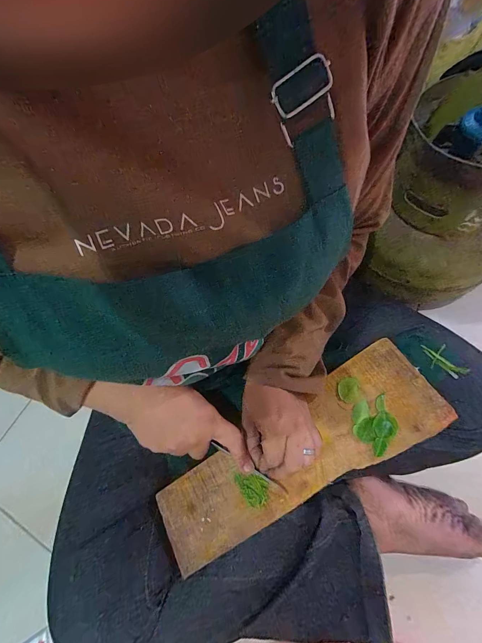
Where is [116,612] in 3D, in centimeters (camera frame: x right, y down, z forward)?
(-12.0, 28.1, 27.3)

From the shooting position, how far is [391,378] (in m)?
0.33

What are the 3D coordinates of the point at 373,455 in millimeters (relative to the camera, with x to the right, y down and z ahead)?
(143, 144, 304)

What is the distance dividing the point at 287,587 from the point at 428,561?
0.22 metres

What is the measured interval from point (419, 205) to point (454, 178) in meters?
0.05

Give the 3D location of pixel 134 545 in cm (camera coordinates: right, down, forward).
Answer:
(-11.3, 23.7, 29.9)

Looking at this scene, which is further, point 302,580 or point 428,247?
point 428,247

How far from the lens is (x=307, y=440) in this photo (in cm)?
28.2

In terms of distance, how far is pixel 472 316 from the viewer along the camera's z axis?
56.8 cm

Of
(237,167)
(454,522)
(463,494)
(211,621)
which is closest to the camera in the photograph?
(237,167)

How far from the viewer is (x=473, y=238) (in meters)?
0.37

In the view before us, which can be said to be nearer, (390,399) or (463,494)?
(390,399)

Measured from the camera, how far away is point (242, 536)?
0.969ft

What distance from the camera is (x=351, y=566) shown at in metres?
0.33

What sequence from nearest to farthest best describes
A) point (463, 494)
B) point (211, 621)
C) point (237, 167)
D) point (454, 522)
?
point (237, 167), point (211, 621), point (454, 522), point (463, 494)

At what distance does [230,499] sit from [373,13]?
0.39 m

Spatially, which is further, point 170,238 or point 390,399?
point 390,399

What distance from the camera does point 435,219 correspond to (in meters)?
0.38

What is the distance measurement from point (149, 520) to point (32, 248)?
0.31 metres

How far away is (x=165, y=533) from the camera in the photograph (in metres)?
0.31

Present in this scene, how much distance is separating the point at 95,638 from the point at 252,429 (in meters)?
0.24

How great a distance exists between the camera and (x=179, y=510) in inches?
12.22

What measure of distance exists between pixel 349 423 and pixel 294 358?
9.7 cm
